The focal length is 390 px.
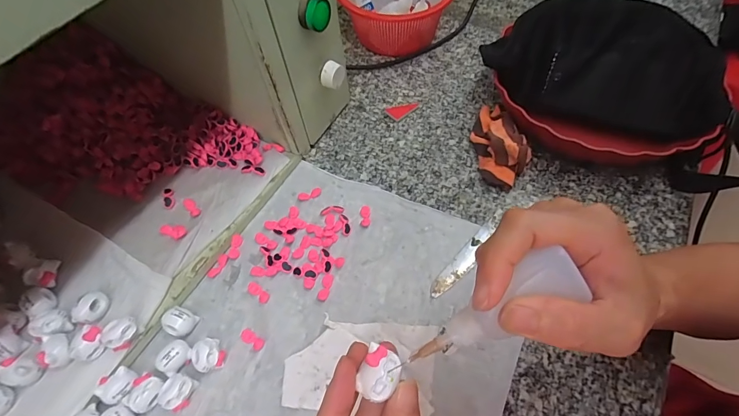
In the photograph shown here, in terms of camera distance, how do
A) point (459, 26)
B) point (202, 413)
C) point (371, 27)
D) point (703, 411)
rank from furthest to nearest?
1. point (459, 26)
2. point (371, 27)
3. point (703, 411)
4. point (202, 413)

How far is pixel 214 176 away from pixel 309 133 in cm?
10.8

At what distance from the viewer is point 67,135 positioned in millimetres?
409

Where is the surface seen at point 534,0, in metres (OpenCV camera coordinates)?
(0.253, -0.318, 0.579)

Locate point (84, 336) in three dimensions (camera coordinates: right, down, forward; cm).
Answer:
(-22.0, 10.0, 31.2)

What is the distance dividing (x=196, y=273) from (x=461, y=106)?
1.127 ft

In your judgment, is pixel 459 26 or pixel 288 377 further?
pixel 459 26

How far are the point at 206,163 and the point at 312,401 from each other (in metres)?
0.258

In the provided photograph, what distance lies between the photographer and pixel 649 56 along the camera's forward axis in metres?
0.387

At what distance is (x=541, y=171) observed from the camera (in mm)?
411

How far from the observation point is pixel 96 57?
0.428 meters

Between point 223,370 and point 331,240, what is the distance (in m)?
0.141

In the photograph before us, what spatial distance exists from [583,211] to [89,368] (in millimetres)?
367

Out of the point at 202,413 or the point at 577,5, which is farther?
the point at 577,5

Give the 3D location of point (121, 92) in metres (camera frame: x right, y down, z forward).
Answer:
(-0.261, -0.122, 0.424)

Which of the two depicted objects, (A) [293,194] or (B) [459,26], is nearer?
(A) [293,194]

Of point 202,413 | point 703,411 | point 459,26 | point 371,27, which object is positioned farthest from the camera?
point 459,26

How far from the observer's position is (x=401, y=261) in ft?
1.199

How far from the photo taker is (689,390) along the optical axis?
38.3cm

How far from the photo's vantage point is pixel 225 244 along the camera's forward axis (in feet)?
1.238

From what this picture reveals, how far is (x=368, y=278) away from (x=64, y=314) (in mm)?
249

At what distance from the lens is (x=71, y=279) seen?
0.357m

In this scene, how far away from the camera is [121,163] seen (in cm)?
41.5
